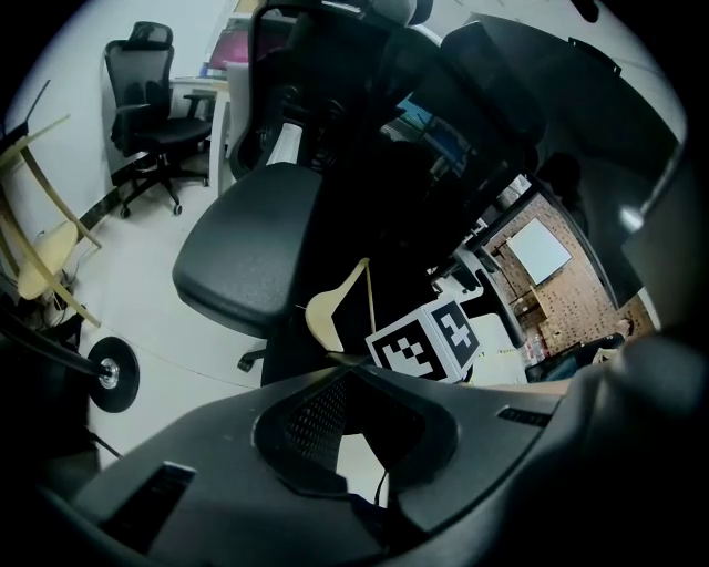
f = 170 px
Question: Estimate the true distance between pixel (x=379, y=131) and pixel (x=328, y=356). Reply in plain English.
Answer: About 45.1 cm.

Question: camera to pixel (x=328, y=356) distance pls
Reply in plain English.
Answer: It's roughly 25.1 cm from the lens.

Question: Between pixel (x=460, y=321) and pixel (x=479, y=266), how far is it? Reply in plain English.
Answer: I'd say 63.9 cm.

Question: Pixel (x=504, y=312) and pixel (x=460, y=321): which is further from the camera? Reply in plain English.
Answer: Pixel (x=504, y=312) is farther.

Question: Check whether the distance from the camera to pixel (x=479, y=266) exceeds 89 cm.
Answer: No

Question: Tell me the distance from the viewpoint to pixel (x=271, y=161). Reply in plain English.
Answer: 43.9 cm.

